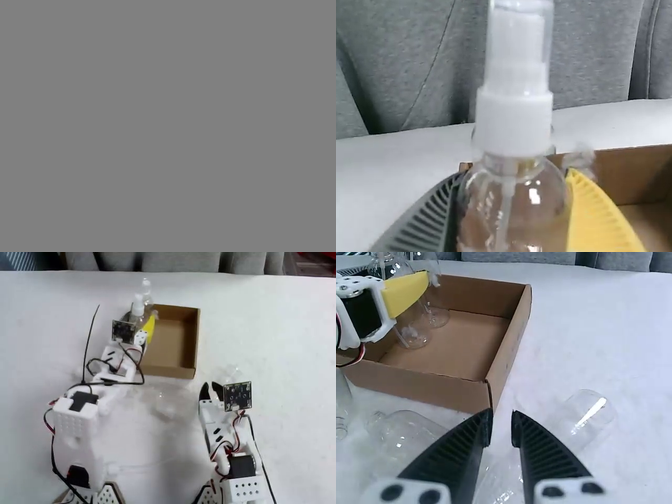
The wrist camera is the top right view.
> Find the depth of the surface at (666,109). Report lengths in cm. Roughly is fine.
about 35 centimetres
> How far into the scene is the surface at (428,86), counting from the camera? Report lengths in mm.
about 321 millimetres
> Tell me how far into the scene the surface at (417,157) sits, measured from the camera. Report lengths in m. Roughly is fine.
about 0.29 metres
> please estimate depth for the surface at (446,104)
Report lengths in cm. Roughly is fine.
about 34 centimetres
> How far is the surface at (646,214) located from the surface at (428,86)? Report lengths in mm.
about 247 millimetres
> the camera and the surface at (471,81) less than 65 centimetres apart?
yes
